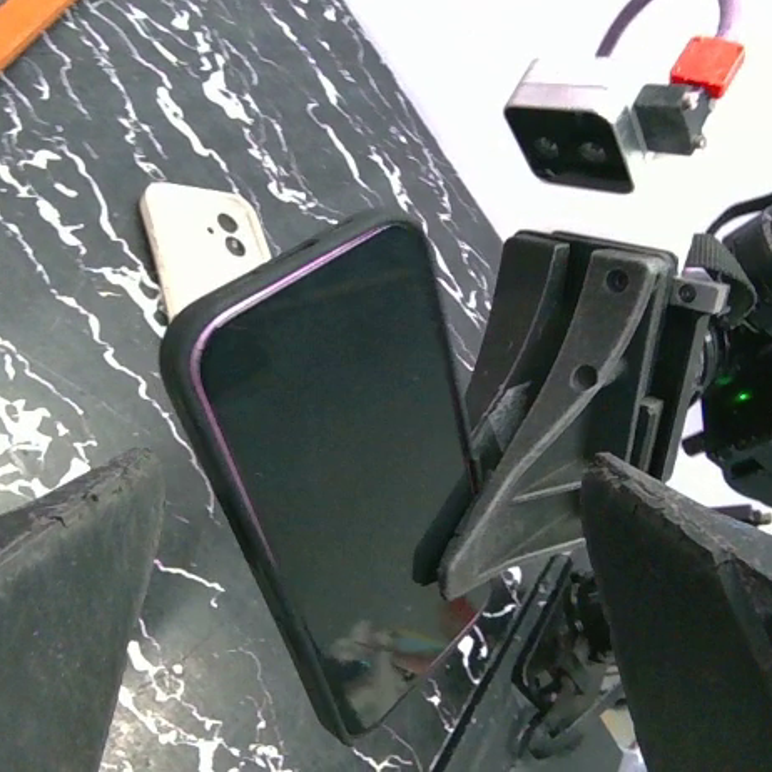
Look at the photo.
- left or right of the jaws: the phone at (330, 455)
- Left.
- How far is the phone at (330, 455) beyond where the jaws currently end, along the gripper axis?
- 1.5 cm.
